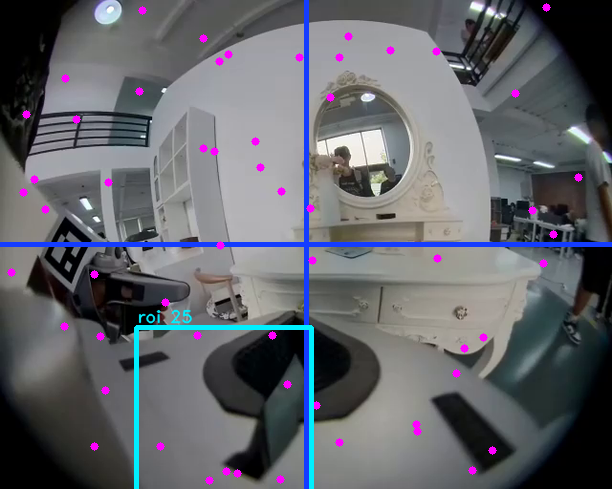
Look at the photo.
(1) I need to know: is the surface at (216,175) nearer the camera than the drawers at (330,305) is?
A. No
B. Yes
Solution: A. No
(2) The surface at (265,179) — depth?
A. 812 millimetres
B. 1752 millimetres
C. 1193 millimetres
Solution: A. 812 millimetres
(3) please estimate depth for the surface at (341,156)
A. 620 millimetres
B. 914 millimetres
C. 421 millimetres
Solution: A. 620 millimetres
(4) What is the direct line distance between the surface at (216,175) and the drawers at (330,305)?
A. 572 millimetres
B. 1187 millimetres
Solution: B. 1187 millimetres
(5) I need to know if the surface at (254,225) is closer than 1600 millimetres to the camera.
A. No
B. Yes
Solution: B. Yes
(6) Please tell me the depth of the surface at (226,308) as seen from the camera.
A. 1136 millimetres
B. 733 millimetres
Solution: B. 733 millimetres
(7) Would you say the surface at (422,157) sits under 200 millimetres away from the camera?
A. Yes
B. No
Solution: B. No
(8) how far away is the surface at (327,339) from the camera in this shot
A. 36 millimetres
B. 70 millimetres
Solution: B. 70 millimetres
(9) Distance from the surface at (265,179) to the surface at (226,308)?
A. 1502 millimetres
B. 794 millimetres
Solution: B. 794 millimetres
